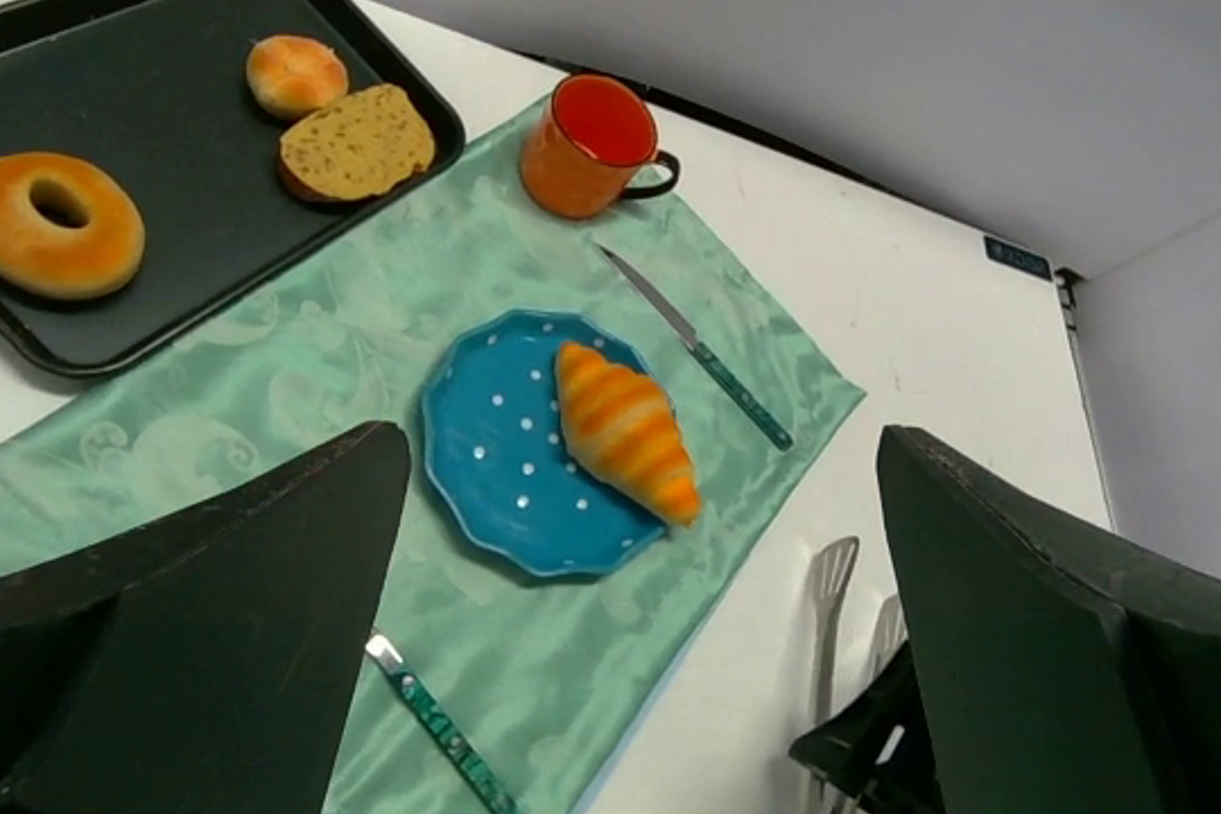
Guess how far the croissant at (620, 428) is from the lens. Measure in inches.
23.9in
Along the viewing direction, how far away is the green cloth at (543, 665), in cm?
57.4cm
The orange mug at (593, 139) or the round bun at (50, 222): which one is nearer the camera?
The round bun
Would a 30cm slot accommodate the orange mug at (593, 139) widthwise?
Yes
